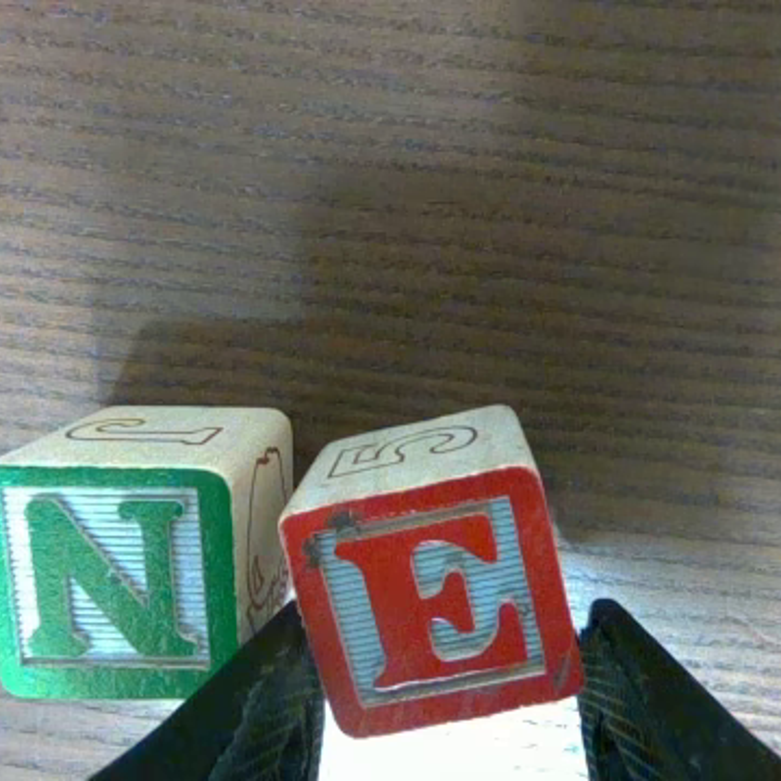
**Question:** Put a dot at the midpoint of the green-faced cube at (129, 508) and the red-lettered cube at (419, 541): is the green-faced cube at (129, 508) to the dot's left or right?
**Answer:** left

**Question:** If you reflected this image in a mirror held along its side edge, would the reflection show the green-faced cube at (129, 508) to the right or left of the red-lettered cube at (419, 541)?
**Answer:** right

